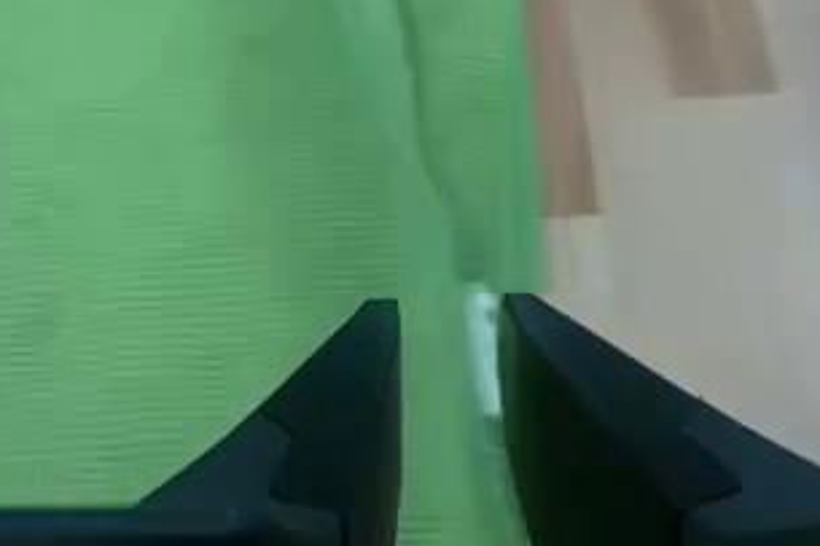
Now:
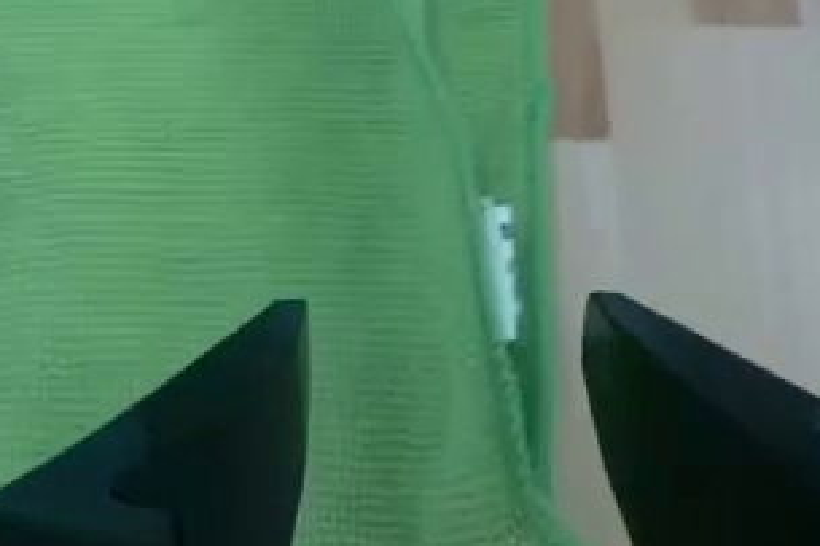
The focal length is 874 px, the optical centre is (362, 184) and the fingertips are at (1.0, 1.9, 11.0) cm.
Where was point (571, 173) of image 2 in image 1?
[563, 250]
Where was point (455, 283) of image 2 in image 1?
[442, 364]
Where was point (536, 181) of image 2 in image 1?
[525, 261]
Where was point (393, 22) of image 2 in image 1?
[383, 125]
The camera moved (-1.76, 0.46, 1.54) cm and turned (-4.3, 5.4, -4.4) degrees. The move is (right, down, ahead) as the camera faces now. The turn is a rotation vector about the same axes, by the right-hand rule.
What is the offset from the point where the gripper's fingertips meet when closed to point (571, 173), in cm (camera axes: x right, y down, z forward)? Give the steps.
Match in image 1: (563, 250)
Lens distortion: small
Without the rotation = (563, 250) rotated by (4.3, -5.4, 4.4) degrees = (474, 196)
Disparity in x = 474 - 571 = -97 px
Pixels from centre = 474 - 362 = 112 px
Depth = (focal length * move right - pixels from centre * move ahead) / disparity = (874 * (-1.76) - 112 * 1.54) / (-97) = (-1538.24 - 172.48) / (-97) = -1710.72 / (-97) = 17.6 cm
Right of the camera = (x - centre x) * depth / focal length = (571 - 362) * 17.6 / 874 = 4.2 cm
Down from the camera = (y - centre y) * depth / focal length = (173 - 184) * 17.6 / 874 = -0.2 cm
Offset = (right, down, depth) - fingertips = (4.2, -0.2, 17.6) - (1.0, 1.9, 11.0) = (3.2, -2.1, 6.6) cm
Between the fingers? no
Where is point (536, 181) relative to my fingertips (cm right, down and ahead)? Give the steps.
Match in image 1: (525, 261)
Lens distortion: small
Without the rotation = (525, 261) rotated by (4.3, -5.4, 4.4) degrees = (437, 204)
Disparity in x = 437 - 536 = -99 px
Pixels from centre = 437 - 362 = 75 px
Depth = (focal length * move right - pixels from centre * move ahead) / disparity = (874 * (-1.76) - 75 * 1.54) / (-99) = (-1538.24 - 115.5) / (-99) = -1653.74 / (-99) = 16.7 cm
Right of the camera = (x - centre x) * depth / focal length = (536 - 362) * 16.7 / 874 = 3.3 cm
Down from the camera = (y - centre y) * depth / focal length = (181 - 184) * 16.7 / 874 = -0.1 cm
Offset = (right, down, depth) - fingertips = (3.3, -0.1, 16.7) - (1.0, 1.9, 11.0) = (2.3, -2.0, 5.7) cm
Between the fingers? no
